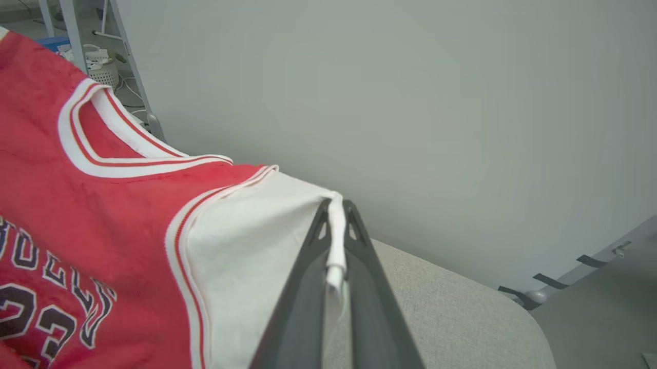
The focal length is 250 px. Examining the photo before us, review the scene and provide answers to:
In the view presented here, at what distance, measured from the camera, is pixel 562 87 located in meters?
0.34

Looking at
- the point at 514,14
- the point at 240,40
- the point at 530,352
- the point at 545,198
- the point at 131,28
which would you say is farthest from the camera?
the point at 131,28

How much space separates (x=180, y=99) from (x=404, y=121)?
2.013 ft

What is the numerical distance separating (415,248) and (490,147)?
0.30 meters

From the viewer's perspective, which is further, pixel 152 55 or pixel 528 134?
pixel 152 55

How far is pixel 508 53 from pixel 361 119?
0.24 meters

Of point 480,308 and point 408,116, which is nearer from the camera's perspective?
point 480,308

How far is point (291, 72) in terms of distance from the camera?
50.4 centimetres

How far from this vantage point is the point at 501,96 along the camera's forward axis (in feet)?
1.23

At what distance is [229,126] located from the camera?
67.1 centimetres

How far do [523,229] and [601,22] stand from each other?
346 millimetres

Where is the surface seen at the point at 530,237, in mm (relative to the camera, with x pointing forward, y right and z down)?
(478, 390, 104)

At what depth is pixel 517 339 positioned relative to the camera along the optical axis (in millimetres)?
356

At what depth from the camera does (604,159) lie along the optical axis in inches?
14.10

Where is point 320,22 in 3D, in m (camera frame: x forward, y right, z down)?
(0.429, -0.014, -0.275)

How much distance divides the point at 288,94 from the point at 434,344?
1.647 feet

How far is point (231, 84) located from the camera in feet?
1.93

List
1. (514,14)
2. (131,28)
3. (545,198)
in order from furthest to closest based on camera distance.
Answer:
1. (131,28)
2. (545,198)
3. (514,14)

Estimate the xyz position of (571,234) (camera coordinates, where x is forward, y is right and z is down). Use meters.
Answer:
(0.442, 0.441, 0.094)

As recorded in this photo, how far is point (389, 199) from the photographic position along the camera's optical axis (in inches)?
22.46

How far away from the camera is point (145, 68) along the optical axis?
27.27 inches

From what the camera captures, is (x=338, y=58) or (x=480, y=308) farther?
(x=338, y=58)

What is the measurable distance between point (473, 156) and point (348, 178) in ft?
0.84
